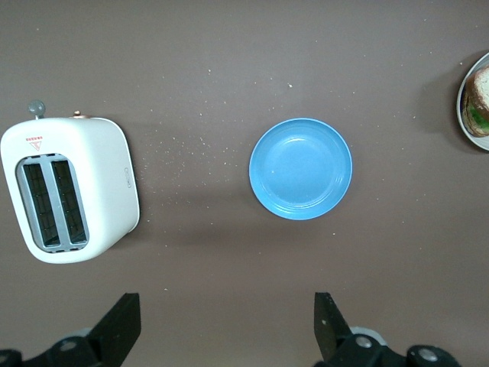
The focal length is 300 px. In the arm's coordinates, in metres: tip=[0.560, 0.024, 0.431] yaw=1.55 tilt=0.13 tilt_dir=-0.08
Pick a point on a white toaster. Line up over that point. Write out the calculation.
White toaster: at (69, 167)
Where the gripper would land: (243, 170)
Offset right in the picture ≈ -0.249 m
Offset up in the picture ≈ 0.036 m
Picture right, in the arm's axes = (cos(yaw), sin(yaw)) = (cos(1.55), sin(1.55)) = (0.021, 1.000)
Picture up, in the arm's axes = (-sin(yaw), cos(yaw)) = (-1.000, 0.021)
Move = offset right · picture right + offset up · picture up = -0.249 · (0.021, 1.000) + 0.036 · (-1.000, 0.021) = (-0.041, -0.248) m
Target = tip + move = (0.560, 0.024) + (-0.041, -0.248) = (0.519, -0.224) m
Length of the move = √((-0.041)² + (-0.248)²) = 0.251 m
Lined up before the move (within 0.02 m)? 0.251 ≥ 0.02, so no
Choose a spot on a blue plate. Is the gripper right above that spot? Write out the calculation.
Blue plate: at (301, 167)
Where the gripper would land: (243, 170)
Offset right in the picture ≈ 0.114 m
Offset up in the picture ≈ 0.004 m
Picture right, in the arm's axes = (cos(yaw), sin(yaw)) = (cos(1.55), sin(1.55)) = (0.021, 1.000)
Picture up, in the arm's axes = (-sin(yaw), cos(yaw)) = (-1.000, 0.021)
Move = offset right · picture right + offset up · picture up = 0.114 · (0.021, 1.000) + 0.004 · (-1.000, 0.021) = (-0.002, 0.114) m
Target = tip + move = (0.560, 0.024) + (-0.002, 0.114) = (0.558, 0.138) m
Length of the move = √((-0.002)² + 0.114²) = 0.114 m
Lined up (within 0.02 m)? 0.114 ≥ 0.02, so no
